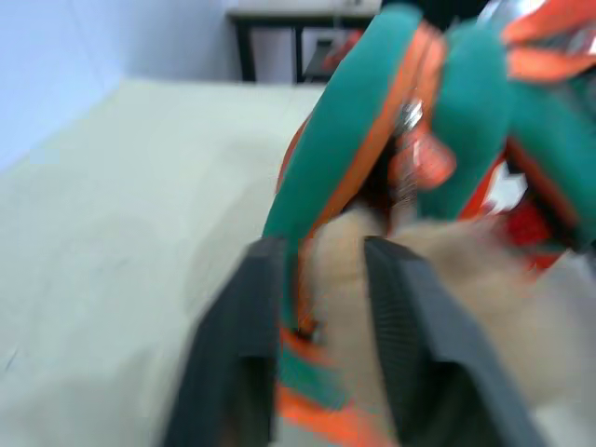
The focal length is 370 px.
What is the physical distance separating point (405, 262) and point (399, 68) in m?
0.071

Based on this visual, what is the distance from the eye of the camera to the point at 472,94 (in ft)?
0.403

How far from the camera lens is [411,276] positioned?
0.238 feet

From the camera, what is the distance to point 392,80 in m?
0.115

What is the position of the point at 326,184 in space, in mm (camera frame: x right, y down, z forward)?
(9, -13, 123)

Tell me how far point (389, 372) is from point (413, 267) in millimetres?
22

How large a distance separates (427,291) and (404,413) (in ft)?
0.078

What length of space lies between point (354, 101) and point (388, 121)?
0.013 m

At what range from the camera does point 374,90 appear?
0.114 meters

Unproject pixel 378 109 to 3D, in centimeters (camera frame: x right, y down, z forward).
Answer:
(2.5, -3.6, 11.4)

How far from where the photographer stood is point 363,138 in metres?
0.116

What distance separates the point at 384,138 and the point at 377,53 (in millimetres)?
27

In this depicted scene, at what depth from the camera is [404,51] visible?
0.384ft

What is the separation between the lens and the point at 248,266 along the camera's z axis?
7.7 centimetres

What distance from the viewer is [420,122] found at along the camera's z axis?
12.3 centimetres

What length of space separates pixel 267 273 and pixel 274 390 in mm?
22

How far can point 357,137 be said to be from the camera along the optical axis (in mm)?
116

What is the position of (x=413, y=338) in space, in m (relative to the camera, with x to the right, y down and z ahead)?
(0.021, 0.020, 0.065)
